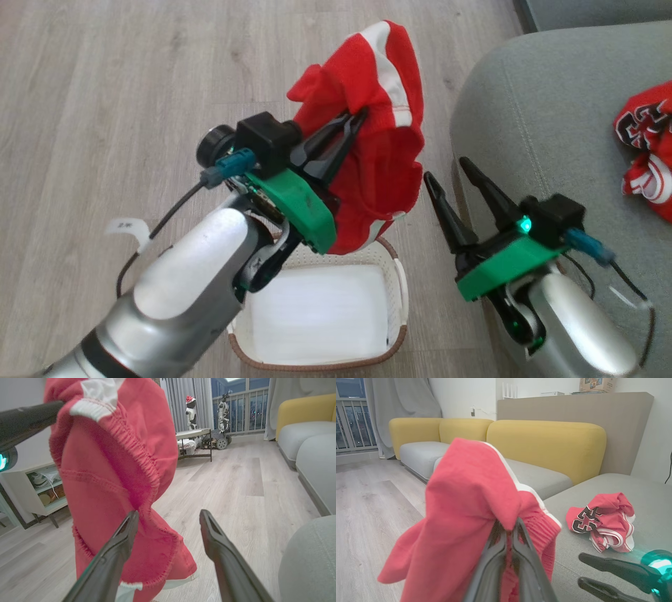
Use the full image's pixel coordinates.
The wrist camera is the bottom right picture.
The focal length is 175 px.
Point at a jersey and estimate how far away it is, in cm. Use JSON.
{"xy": [601, 520], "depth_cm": 46.2}
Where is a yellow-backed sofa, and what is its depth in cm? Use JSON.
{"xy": [543, 442], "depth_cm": 138.8}
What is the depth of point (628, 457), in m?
1.220
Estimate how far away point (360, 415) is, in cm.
275.2
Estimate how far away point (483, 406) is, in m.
2.265
